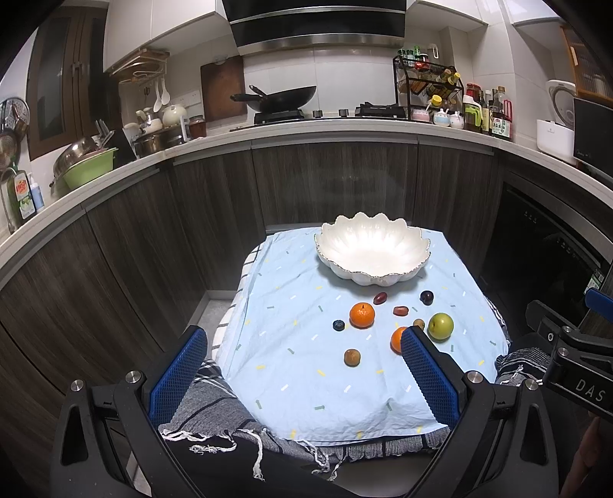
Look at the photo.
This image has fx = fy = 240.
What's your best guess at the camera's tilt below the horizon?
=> 31°.
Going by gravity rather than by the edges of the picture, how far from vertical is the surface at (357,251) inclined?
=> 85°.
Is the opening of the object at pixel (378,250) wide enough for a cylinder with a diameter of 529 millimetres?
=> No.
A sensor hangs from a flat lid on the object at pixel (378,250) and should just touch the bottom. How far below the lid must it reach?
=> 58 millimetres.
